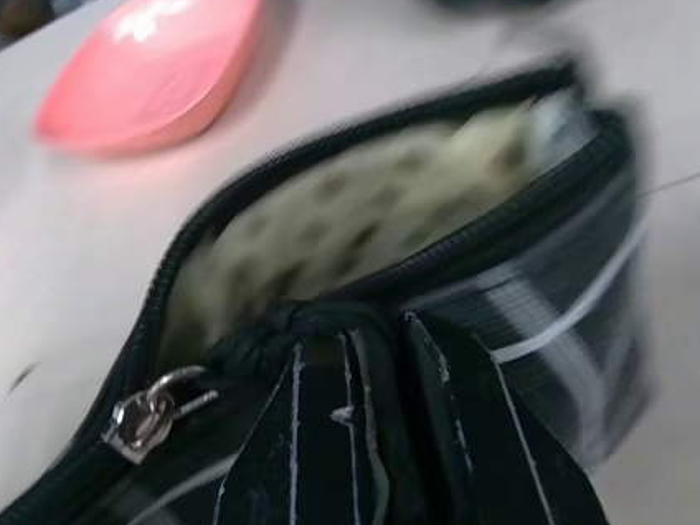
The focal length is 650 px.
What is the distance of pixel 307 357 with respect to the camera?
0.079 meters

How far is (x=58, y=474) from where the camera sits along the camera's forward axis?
3.71 inches

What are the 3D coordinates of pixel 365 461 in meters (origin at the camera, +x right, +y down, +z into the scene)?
(0.002, 0.020, 0.064)

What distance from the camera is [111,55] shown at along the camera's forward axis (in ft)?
1.392

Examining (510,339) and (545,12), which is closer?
(510,339)

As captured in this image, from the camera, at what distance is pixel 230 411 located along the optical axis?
0.099 metres

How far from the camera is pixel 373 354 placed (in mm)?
82

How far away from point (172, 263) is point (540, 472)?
7.5 cm

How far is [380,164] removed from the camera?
12.1 centimetres

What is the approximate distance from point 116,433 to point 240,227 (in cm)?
4.1

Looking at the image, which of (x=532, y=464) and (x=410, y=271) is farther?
(x=410, y=271)

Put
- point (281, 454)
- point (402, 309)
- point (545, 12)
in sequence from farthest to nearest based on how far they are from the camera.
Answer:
1. point (545, 12)
2. point (402, 309)
3. point (281, 454)

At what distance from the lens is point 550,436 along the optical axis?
0.070 metres

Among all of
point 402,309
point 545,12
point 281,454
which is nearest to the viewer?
point 281,454

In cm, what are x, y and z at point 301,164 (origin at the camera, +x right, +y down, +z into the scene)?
(-0.9, -1.8, 11.9)

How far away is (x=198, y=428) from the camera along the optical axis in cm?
9.8

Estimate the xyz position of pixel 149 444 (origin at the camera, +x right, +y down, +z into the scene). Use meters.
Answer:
(-0.030, 0.028, 0.096)

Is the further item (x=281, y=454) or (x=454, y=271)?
(x=454, y=271)

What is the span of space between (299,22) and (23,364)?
0.246 metres

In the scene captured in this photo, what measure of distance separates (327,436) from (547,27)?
27.6cm

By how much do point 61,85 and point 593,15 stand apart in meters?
0.309

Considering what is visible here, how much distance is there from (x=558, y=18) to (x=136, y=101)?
249 mm

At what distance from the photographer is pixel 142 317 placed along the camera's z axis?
0.109 m
